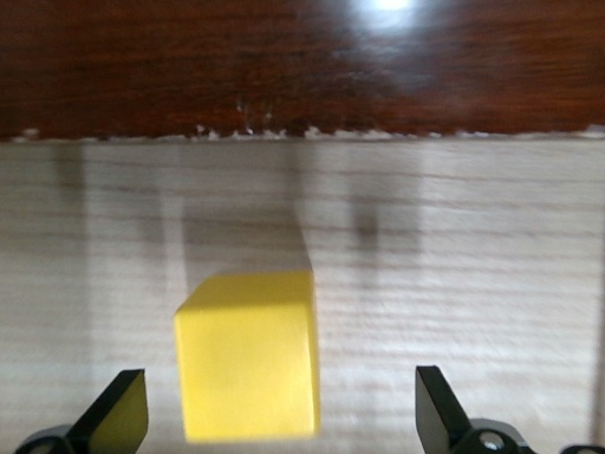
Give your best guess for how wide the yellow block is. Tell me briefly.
I'd say 44 mm.
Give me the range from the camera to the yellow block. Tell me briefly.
About 145 mm from the camera.
